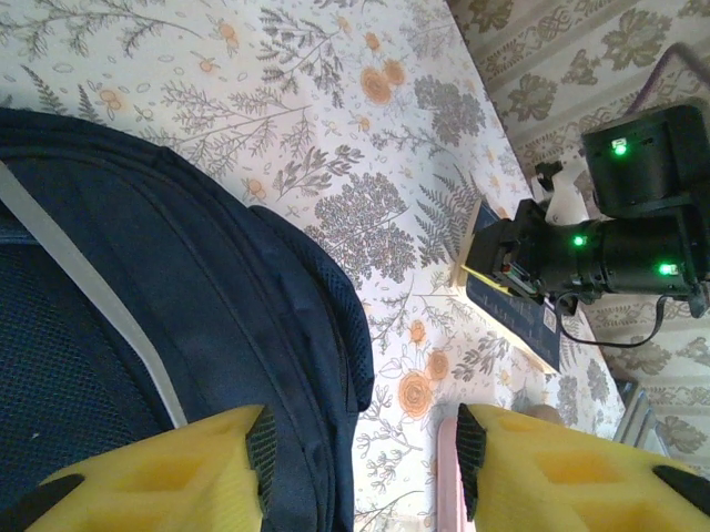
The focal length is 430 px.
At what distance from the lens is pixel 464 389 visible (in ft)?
1.379

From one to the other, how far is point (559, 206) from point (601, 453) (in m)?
0.345

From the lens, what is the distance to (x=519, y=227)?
0.348 m

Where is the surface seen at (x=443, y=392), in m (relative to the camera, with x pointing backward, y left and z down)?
(-0.402, -0.079, 0.118)

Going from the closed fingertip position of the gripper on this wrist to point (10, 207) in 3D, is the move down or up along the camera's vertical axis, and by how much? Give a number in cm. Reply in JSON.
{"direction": "up", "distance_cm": 5.7}

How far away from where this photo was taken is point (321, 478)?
236 millimetres

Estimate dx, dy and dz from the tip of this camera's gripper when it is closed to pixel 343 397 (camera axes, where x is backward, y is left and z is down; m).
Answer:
(-0.161, 0.011, 0.043)

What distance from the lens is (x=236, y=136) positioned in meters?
0.329

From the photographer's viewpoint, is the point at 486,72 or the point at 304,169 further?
the point at 486,72

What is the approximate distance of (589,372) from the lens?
58.1 cm

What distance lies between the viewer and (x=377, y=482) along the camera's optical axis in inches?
13.21

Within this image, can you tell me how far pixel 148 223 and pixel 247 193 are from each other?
119 mm

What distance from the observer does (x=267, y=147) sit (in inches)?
13.53

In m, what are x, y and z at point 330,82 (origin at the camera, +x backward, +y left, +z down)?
(-0.403, 0.027, -0.172)

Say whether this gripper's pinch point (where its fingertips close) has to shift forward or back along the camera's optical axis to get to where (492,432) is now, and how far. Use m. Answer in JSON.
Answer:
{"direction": "back", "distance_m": 0.019}

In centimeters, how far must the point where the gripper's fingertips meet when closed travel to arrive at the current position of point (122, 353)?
14.0

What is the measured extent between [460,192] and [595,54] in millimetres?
270

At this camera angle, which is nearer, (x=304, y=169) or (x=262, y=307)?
(x=262, y=307)

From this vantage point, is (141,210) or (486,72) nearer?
(141,210)

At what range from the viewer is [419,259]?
1.392 ft

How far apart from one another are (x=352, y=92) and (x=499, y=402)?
349 mm

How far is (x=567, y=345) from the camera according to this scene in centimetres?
56.1

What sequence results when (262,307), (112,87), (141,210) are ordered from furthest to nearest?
(112,87), (262,307), (141,210)

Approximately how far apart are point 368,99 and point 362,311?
24.2cm

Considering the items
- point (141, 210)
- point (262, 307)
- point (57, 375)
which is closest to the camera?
point (57, 375)

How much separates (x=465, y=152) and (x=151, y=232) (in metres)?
0.400

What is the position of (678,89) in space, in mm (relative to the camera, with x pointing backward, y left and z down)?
(-505, -377, -210)
